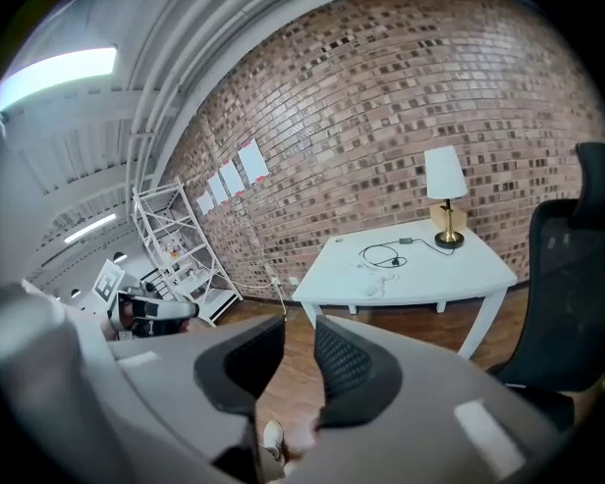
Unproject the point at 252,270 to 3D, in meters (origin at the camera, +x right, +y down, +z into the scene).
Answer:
(-0.577, 0.332, 1.663)

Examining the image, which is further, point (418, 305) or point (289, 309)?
point (289, 309)

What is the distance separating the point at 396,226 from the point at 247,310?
1967 mm

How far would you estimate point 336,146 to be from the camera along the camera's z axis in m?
0.781

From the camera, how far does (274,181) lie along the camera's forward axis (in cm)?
105.0

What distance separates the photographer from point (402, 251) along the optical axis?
0.572 metres

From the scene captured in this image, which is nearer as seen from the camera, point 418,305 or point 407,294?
point 407,294

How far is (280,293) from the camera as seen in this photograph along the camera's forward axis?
1.624 m

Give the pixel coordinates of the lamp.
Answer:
[443, 194]

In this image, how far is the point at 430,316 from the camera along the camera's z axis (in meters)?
0.848

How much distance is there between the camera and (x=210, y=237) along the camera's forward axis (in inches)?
69.83

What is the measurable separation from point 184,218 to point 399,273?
222.8 centimetres

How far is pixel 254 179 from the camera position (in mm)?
1108

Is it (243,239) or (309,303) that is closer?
(309,303)

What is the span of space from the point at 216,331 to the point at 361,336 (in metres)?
0.085

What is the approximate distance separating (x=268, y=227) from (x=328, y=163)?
71.8 centimetres

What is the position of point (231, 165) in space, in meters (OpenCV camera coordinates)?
(-0.620, -0.669, 1.140)

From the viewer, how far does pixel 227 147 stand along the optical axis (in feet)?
3.546
